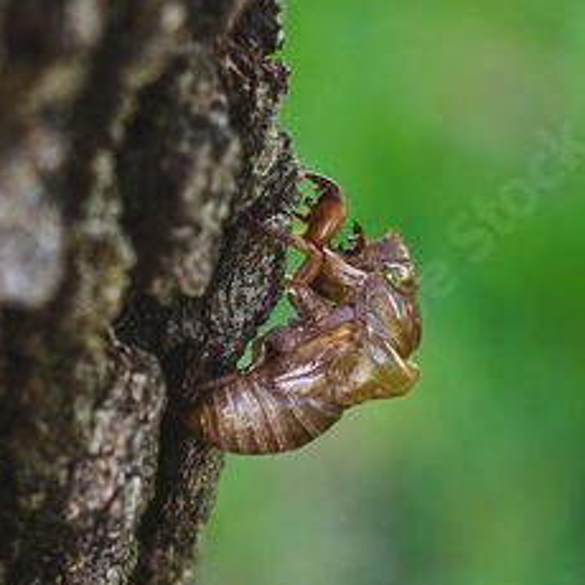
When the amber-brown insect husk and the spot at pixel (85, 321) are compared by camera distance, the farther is the amber-brown insect husk.
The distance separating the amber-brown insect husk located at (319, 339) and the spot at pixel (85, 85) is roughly 5.6 centimetres.
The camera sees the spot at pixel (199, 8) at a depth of 12.5 centimetres.
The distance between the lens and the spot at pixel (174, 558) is 15.4 centimetres.
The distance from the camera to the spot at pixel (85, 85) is 11.9 centimetres.
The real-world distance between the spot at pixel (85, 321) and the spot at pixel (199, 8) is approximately 2.3 centimetres.
